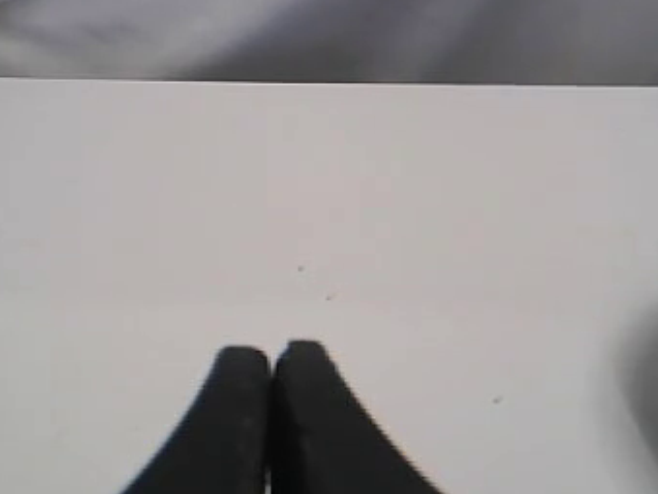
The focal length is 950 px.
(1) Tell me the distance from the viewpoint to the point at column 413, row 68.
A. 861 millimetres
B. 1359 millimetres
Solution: A.
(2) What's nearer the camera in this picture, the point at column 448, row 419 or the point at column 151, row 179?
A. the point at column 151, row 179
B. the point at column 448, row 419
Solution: B.
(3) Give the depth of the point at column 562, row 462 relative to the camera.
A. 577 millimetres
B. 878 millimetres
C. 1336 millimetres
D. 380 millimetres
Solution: D.
